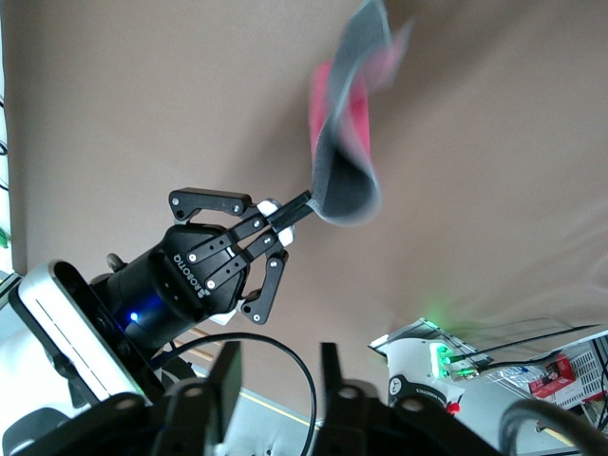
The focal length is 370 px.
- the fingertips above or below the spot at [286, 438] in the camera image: above
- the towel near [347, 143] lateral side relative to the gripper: right
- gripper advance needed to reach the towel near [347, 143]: 0.143m
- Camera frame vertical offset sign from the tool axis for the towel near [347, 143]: up
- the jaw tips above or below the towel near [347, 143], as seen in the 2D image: below
